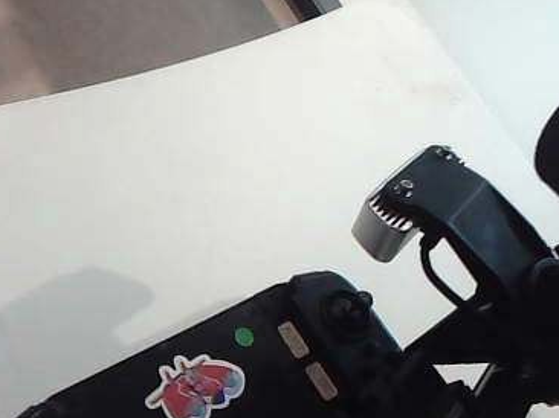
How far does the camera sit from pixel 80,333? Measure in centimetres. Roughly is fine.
34 cm
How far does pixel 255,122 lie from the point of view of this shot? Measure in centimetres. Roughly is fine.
48 cm
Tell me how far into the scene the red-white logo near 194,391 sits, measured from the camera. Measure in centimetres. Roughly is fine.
33 cm
